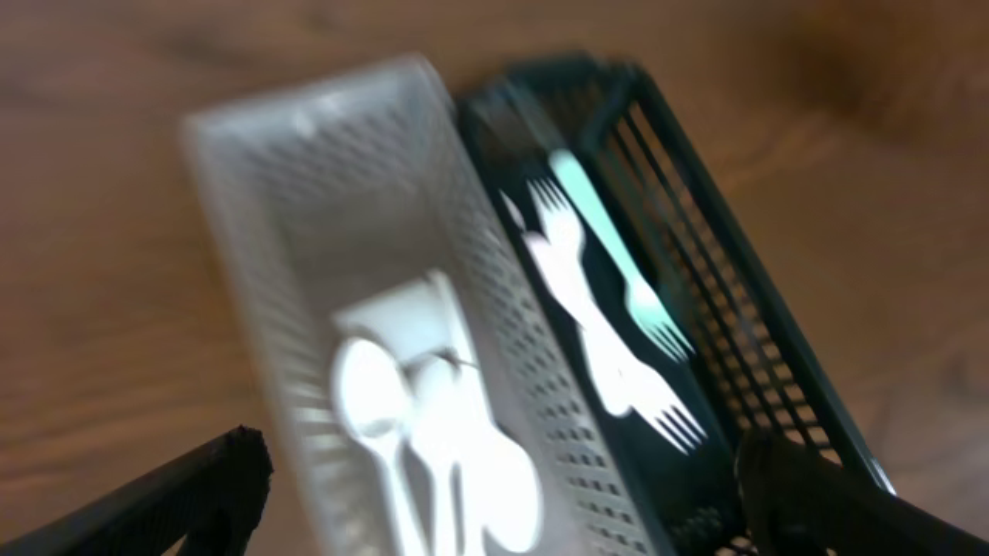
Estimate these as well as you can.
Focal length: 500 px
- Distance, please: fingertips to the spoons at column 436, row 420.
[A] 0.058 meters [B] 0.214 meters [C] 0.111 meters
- B
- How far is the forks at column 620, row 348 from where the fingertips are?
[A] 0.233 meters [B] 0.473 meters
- A
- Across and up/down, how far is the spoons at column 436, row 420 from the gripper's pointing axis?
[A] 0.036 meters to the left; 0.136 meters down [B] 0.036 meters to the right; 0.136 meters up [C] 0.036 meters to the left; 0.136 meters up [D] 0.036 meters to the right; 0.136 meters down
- A
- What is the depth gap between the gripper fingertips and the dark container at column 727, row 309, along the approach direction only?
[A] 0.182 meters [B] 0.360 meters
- A
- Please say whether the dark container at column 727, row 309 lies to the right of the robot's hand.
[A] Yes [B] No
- A
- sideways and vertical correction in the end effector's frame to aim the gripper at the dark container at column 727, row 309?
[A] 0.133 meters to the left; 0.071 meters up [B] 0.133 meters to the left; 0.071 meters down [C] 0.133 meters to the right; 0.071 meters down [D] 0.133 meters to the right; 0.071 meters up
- C
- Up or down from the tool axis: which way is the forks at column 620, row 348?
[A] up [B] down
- B
